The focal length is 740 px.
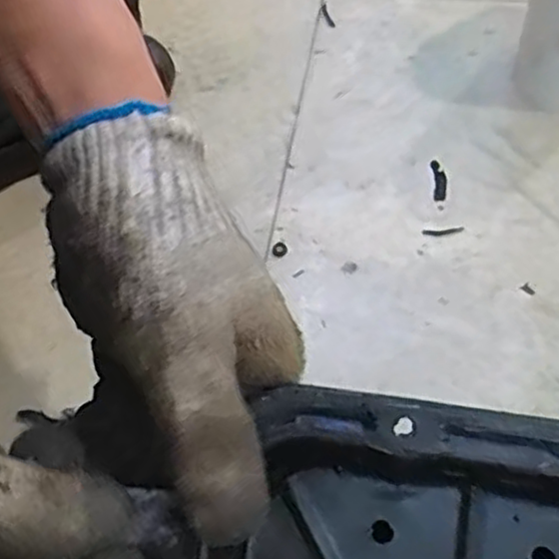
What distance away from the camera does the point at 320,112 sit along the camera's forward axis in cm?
59.0

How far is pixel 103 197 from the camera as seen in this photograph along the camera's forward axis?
0.750 feet

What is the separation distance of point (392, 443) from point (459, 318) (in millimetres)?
257

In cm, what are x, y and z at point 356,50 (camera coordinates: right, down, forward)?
(6.7, -19.8, 63.8)

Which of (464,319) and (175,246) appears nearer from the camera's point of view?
(175,246)

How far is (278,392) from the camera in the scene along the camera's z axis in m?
0.244

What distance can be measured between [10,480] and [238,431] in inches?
2.59

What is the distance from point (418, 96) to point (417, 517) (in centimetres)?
39.8

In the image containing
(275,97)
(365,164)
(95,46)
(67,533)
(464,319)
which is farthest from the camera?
(275,97)

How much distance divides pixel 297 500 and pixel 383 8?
520 millimetres

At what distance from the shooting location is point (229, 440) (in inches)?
8.77

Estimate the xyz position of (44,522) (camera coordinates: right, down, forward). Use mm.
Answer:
(-66, 69, 208)

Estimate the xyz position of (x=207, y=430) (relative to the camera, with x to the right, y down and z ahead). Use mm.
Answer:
(-22, 45, 220)

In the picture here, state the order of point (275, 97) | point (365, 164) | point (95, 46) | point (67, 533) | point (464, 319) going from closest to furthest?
1. point (67, 533)
2. point (95, 46)
3. point (464, 319)
4. point (365, 164)
5. point (275, 97)

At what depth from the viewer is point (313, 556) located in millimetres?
266

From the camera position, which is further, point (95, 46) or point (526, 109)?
point (526, 109)

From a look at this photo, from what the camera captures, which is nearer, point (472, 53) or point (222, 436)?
point (222, 436)

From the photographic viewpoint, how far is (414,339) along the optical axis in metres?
0.475

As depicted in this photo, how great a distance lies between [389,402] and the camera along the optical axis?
239mm

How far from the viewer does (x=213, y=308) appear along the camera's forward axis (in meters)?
0.225

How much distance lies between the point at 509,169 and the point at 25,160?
34.5 centimetres

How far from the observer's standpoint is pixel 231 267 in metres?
0.232

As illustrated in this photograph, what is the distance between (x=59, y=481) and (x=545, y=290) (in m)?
0.367
